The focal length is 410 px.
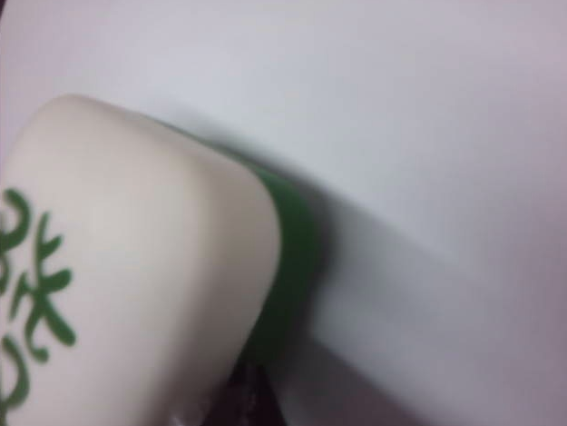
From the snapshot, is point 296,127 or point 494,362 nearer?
point 494,362

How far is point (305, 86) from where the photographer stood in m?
0.14

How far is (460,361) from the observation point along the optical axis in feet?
0.33

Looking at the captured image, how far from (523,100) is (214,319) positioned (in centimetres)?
8.7

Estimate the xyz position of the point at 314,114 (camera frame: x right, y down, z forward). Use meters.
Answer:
(0.010, -0.031, 0.132)

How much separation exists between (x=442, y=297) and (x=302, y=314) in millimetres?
41

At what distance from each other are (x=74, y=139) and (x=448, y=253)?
9.5 centimetres

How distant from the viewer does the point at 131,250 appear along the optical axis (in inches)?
3.32

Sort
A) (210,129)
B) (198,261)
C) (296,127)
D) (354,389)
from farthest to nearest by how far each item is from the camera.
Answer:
1. (210,129)
2. (296,127)
3. (354,389)
4. (198,261)

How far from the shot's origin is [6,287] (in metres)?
0.10

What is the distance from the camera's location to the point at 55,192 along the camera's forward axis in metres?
0.10

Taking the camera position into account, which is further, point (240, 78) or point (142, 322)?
point (240, 78)

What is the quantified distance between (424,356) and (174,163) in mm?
78

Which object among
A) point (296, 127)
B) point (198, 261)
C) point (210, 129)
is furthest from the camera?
point (210, 129)

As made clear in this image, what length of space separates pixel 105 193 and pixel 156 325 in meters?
0.03

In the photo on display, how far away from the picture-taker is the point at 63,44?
9.03 inches

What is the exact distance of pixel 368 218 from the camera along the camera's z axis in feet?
0.39

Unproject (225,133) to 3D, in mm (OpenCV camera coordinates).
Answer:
(-21, -29, 152)

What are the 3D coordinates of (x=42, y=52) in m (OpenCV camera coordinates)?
(-0.141, -0.094, 0.244)

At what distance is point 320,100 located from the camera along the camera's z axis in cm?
13.1

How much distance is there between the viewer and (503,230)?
0.10 metres

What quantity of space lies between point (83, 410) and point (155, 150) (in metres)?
0.06
